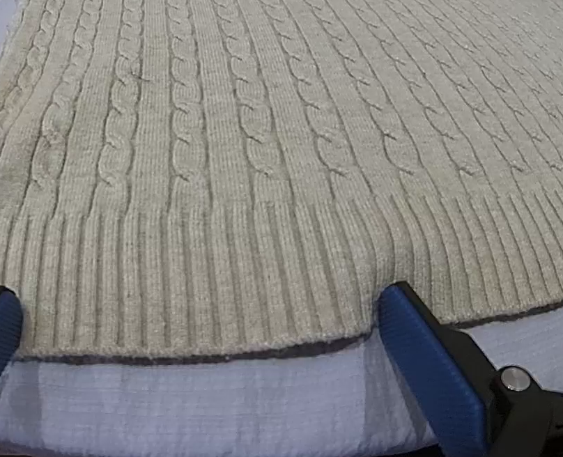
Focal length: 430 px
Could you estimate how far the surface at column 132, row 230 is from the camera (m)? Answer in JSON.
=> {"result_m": 0.116}
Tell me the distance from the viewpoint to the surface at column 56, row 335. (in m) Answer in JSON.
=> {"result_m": 0.097}
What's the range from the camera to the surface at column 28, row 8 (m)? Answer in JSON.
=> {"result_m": 0.191}
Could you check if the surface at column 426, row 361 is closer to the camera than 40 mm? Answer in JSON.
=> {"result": false}
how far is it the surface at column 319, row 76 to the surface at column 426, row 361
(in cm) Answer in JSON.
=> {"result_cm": 12.6}
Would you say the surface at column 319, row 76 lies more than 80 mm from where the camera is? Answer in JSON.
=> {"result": true}
